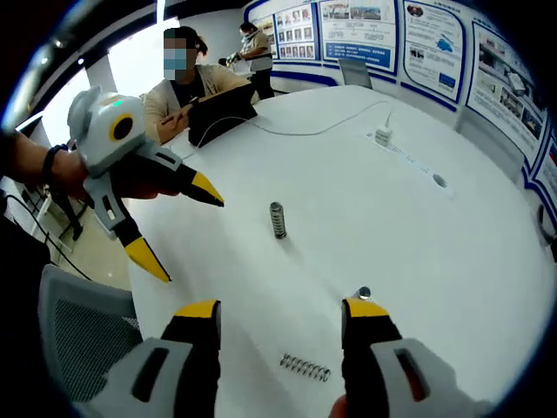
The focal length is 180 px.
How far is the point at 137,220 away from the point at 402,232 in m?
0.47

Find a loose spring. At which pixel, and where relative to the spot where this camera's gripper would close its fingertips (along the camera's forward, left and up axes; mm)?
[305, 367], offset (11, -20, -91)

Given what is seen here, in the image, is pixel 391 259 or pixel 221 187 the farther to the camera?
pixel 221 187

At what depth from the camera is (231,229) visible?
0.26 meters

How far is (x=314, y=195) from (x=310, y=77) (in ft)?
9.71

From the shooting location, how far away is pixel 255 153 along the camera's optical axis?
37.6cm

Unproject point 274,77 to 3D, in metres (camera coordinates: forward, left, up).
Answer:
(2.901, 0.149, 2.740)

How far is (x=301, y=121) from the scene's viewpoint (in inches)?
18.37

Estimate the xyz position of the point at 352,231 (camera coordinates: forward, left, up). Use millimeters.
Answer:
(235, -95, -21)

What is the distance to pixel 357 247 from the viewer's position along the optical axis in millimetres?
219

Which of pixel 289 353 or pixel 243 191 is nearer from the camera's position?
pixel 289 353

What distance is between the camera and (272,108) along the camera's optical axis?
56.5 cm

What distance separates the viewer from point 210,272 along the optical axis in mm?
215

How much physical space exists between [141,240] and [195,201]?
0.604 ft

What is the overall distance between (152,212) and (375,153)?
0.48 metres

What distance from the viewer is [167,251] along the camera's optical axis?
0.783 ft

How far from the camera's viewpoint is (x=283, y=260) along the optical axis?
21.8cm

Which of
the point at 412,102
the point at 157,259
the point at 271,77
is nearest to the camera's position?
the point at 157,259
